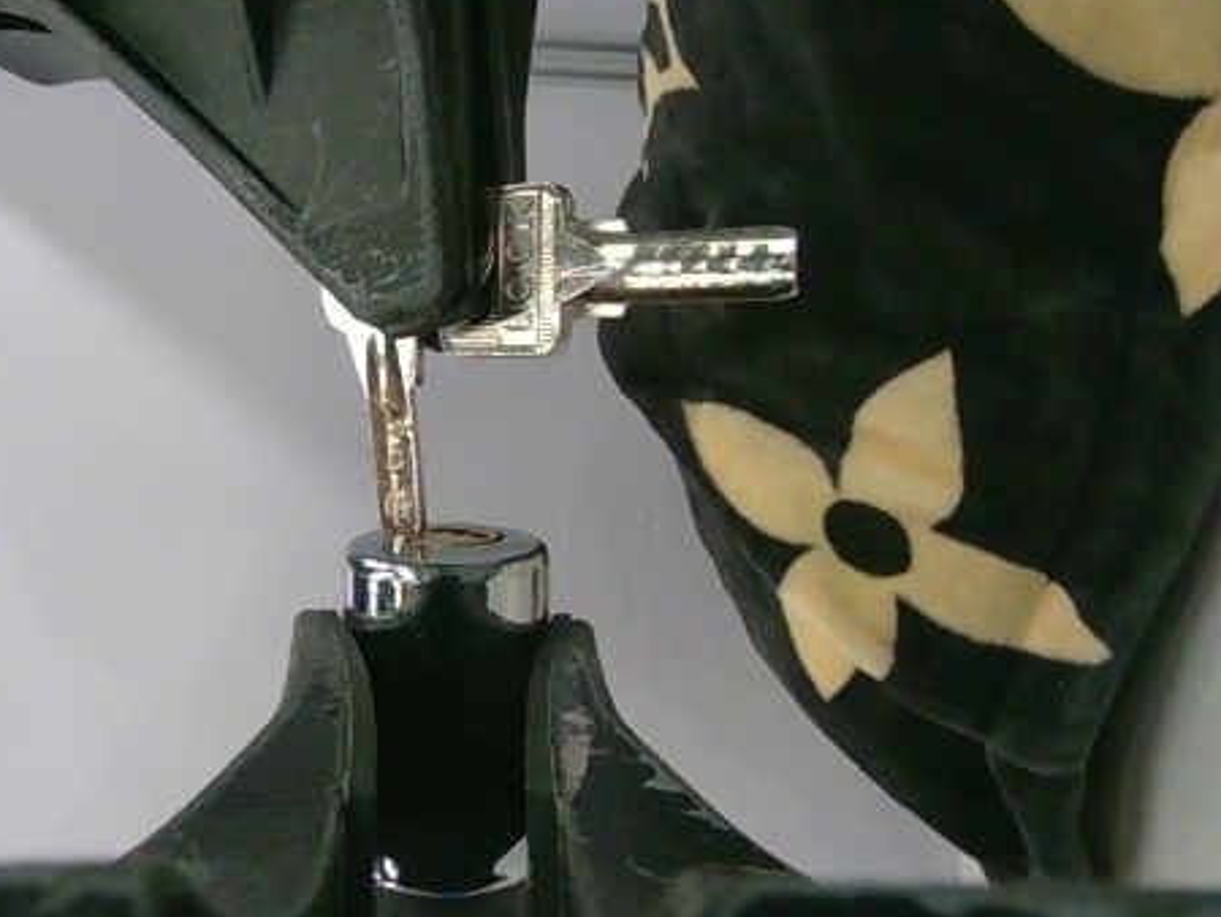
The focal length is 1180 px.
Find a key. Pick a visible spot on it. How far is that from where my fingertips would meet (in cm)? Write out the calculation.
Where the fingertips would meet: pixel (466, 636), depth ~ 14.9 cm
Key: pixel (579, 269), depth ~ 12.6 cm
Forward = object depth - fingertip depth = 12.6 - 14.9 = -2.3 cm
Right of the fingertips ~ 1.2 cm
Down from the fingertips ~ -4.2 cm
Distance = sqrt(forward**2 + right**2 + down**2) = sqrt((-2.3)**2 + 1.2**2 + (-4.2)**2) = 4.9 cm
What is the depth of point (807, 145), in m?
0.407
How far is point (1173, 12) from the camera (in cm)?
34.2
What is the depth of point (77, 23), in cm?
14.4
